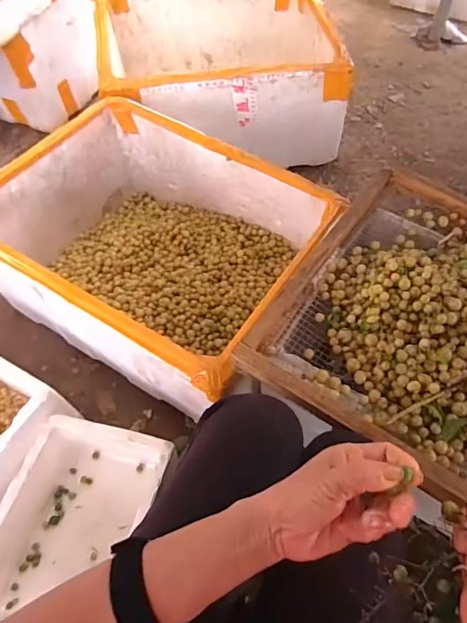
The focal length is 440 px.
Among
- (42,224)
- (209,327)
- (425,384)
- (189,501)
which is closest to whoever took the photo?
(189,501)

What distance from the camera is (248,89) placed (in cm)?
100.9

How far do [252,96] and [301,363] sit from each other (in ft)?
2.30

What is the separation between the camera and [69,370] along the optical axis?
960 mm

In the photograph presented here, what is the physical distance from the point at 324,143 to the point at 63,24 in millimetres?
720

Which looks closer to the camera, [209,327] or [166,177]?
[209,327]

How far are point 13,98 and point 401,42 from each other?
4.196ft

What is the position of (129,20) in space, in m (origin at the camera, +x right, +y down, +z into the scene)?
(-0.260, -0.765, 1.208)

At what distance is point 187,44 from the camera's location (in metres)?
1.28

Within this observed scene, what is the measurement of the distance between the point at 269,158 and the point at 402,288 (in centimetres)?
70.1

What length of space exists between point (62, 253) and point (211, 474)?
2.318 feet

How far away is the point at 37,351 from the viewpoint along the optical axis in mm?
981

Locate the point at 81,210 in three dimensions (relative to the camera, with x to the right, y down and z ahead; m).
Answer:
(-0.322, -0.222, 1.030)

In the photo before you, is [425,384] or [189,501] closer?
[189,501]

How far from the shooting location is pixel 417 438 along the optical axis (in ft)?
1.73

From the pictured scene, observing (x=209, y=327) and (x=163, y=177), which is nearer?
(x=209, y=327)

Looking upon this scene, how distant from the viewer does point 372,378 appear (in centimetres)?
57.5

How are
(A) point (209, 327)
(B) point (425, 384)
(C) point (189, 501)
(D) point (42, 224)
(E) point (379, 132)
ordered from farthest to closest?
(E) point (379, 132) → (D) point (42, 224) → (A) point (209, 327) → (B) point (425, 384) → (C) point (189, 501)

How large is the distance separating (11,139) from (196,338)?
0.88 m

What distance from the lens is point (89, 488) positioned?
81.7 cm

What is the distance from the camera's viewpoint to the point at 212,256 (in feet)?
3.01

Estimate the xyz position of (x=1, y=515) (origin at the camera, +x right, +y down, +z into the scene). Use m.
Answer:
(-0.329, 0.298, 0.697)

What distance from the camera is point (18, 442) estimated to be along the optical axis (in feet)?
2.43
